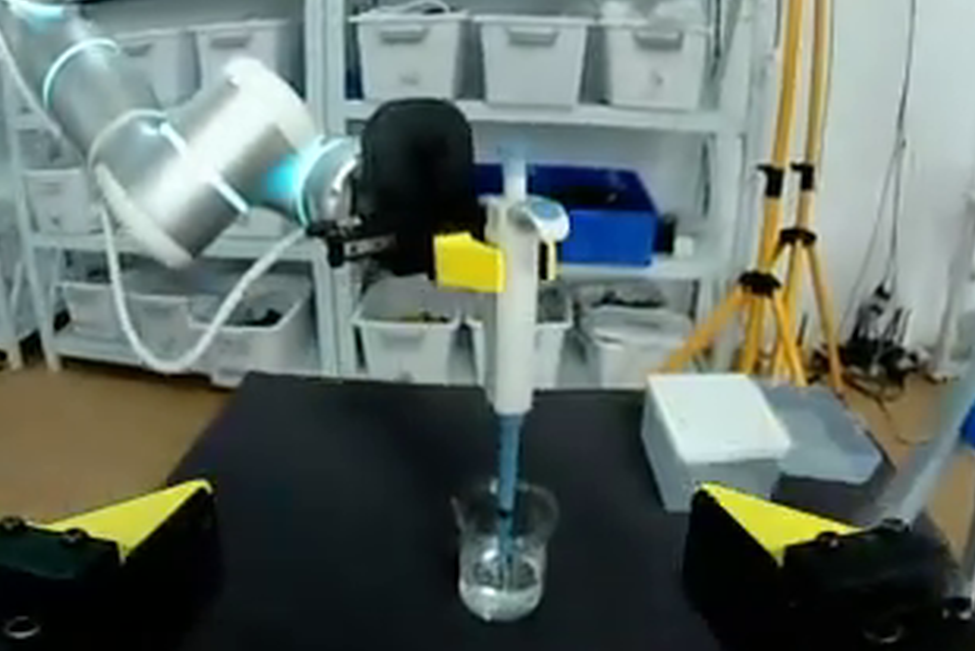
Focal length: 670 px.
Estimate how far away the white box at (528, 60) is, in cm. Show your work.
Actual size ≈ 24.5 cm
Opposite edges: (484, 59), (581, 63)
Size in the image = sqrt((581 - 484)^2 + (63 - 59)^2) = 97 px
Depth = focal length * actual size / size in the image = 670 * 24.5 / 97 = 169.2 cm
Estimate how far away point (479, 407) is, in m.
0.68
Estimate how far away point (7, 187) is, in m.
2.27
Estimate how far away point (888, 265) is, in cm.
222.8
